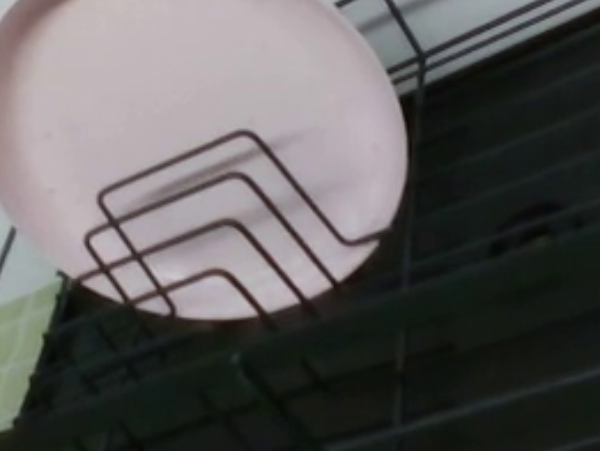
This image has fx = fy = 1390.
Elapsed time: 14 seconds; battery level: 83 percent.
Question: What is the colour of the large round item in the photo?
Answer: Pale pink

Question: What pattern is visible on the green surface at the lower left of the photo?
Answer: The green surface is marked with a grid of pale lines.

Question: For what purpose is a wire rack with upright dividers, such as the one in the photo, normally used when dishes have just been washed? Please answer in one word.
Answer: Drying

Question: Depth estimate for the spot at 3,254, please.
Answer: 78.4 cm

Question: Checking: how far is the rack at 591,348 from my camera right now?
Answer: 53.0 cm

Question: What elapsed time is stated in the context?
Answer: The stated elapsed time is 14 seconds.

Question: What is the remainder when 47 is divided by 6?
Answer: The remainder is five

